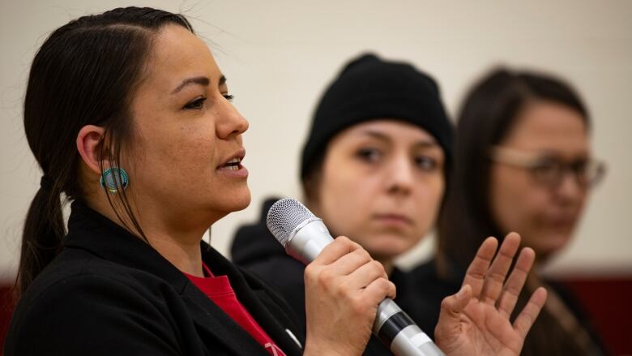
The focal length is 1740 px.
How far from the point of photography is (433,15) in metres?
8.66

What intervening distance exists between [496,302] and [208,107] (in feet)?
3.24

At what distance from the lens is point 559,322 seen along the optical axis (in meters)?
6.33

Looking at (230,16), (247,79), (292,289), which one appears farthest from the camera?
(247,79)

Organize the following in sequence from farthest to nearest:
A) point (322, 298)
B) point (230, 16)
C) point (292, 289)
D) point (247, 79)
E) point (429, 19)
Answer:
point (429, 19)
point (247, 79)
point (230, 16)
point (292, 289)
point (322, 298)

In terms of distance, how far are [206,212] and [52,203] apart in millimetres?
273

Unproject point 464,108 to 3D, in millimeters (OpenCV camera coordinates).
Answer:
(574, -269, 6719)

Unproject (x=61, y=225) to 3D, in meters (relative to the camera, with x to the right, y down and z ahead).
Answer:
(-0.45, 0.08, 3.07)

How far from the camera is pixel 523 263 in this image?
3.66m

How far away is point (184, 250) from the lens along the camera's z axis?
3.06m

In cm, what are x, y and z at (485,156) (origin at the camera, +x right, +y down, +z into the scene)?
(64, -8, 655)

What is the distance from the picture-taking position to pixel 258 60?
7703 millimetres

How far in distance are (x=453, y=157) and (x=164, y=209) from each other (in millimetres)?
2407

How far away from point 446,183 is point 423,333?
2.61m

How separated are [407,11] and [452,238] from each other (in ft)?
8.11

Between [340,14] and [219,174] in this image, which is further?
[340,14]

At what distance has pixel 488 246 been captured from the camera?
3.47 metres

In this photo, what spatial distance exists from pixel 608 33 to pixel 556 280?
2.37m

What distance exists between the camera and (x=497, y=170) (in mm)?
6523

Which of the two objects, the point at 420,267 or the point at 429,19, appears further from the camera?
the point at 429,19

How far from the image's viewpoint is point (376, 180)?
4.87m

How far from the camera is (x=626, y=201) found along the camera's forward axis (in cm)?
955

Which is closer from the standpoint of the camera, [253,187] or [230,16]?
[230,16]
